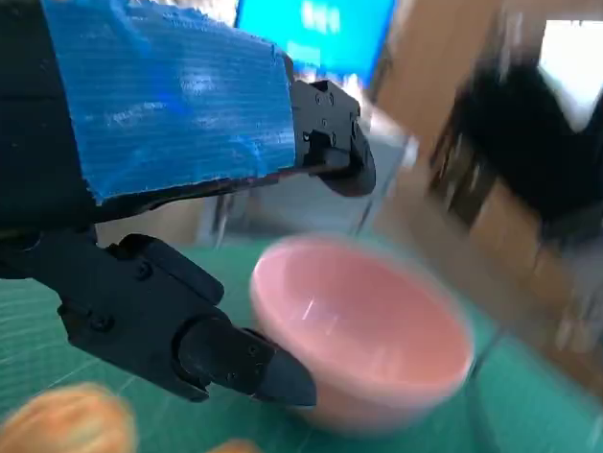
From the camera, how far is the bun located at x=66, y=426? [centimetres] 20.7 cm
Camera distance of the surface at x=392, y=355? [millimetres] 361 mm
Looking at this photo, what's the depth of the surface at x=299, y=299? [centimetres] 40.4 cm
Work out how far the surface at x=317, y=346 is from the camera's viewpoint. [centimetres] 37.5 cm
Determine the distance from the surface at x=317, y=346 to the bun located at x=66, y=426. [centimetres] 22.4 cm
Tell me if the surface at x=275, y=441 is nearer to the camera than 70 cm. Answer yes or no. yes
